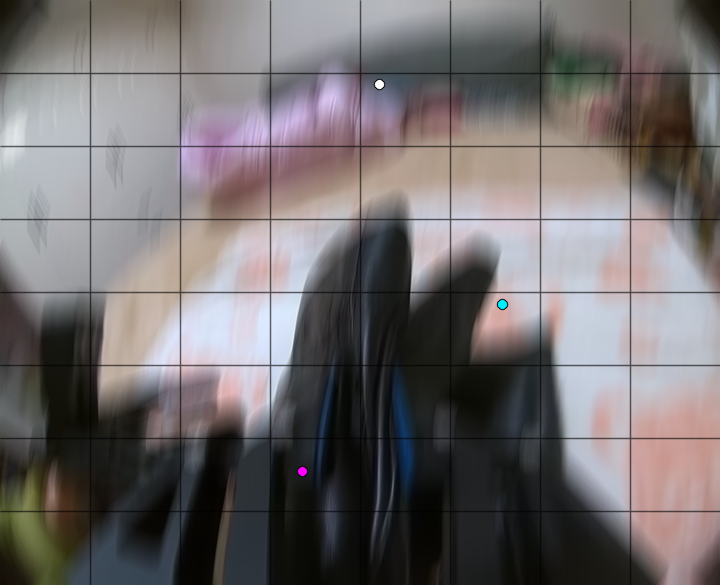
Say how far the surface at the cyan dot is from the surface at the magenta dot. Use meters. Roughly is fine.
0.34 m.

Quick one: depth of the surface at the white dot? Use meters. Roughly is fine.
1.51 m.

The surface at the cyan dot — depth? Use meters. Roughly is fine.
0.33 m.

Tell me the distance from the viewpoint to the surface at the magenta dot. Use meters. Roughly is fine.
0.06 m.

